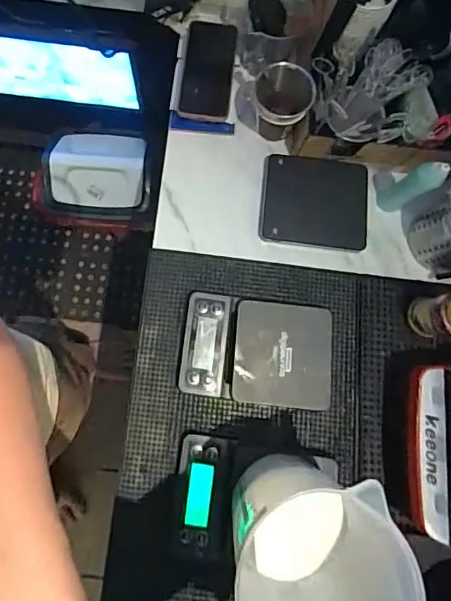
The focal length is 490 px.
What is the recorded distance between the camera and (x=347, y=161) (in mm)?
686

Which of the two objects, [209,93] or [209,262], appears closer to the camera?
[209,262]

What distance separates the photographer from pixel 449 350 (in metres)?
0.701

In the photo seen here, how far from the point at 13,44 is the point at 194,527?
776 millimetres

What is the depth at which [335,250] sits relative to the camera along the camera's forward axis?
2.301 ft

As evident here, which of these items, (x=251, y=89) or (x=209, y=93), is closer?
(x=251, y=89)

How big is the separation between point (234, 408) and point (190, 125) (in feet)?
1.297

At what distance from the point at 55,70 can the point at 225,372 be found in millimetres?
625

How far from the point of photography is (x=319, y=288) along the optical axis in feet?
2.317

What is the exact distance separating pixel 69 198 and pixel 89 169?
0.085m

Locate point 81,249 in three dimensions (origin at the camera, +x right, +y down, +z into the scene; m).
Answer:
(-0.433, -0.172, 1.431)

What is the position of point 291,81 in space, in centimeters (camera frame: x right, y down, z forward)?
(9.1, -31.0, 62.9)

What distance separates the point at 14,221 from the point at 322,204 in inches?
40.59

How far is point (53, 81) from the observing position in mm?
863

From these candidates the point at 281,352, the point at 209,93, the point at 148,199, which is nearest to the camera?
the point at 281,352

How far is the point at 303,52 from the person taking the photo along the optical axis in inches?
23.16

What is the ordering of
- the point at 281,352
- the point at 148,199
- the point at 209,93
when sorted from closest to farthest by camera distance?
1. the point at 281,352
2. the point at 209,93
3. the point at 148,199

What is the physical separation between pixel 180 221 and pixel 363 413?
0.355 metres

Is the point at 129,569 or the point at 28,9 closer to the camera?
the point at 28,9

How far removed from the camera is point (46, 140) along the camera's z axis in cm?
135.3

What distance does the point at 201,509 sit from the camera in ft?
2.189

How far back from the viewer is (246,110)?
2.355ft

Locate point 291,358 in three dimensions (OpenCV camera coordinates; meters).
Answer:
(0.080, 0.058, 0.669)
